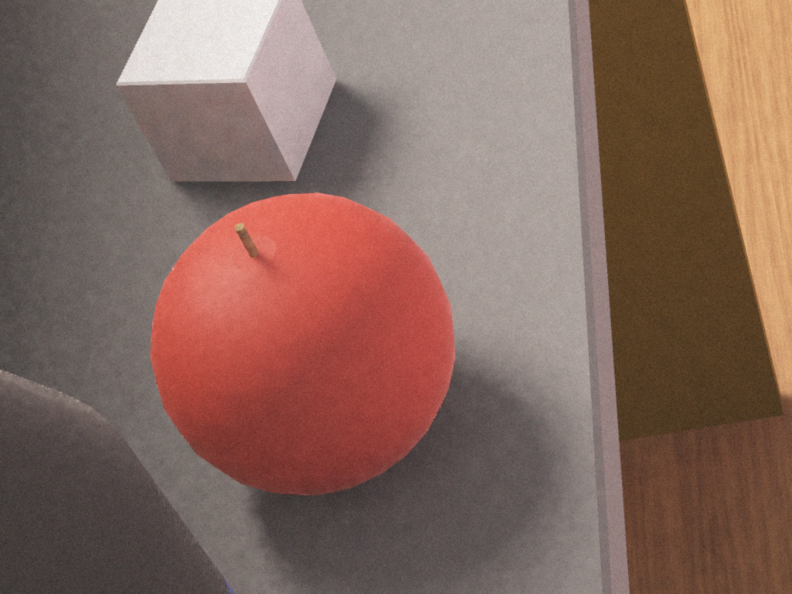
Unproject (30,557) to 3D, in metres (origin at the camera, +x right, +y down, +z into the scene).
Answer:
(-0.047, 0.034, 0.232)

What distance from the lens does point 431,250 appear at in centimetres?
53.1

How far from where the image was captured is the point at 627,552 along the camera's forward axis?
1.25 meters

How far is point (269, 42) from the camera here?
1.800 ft

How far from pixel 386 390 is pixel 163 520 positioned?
185 millimetres

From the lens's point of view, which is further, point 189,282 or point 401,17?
point 401,17

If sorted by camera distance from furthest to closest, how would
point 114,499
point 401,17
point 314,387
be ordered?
point 401,17 → point 314,387 → point 114,499

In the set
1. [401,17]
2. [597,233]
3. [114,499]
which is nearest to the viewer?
[114,499]

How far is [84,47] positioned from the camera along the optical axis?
648 mm

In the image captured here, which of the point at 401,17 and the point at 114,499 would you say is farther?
the point at 401,17

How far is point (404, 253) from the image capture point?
0.45 metres

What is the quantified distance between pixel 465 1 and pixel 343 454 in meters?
0.21

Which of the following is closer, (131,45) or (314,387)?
(314,387)

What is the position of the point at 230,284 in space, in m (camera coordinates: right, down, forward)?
(-0.041, -0.003, 0.442)

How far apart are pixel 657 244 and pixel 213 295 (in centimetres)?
74.0

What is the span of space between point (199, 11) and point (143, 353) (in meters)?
0.11

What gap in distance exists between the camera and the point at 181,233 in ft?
1.86

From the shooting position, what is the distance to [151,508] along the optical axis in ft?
0.83

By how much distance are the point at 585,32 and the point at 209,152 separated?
13.3 cm

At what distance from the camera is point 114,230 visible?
579 mm

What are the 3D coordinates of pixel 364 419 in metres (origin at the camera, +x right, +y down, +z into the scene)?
(-0.008, 0.030, 0.440)

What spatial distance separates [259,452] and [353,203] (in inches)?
2.77

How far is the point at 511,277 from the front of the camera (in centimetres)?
51.4
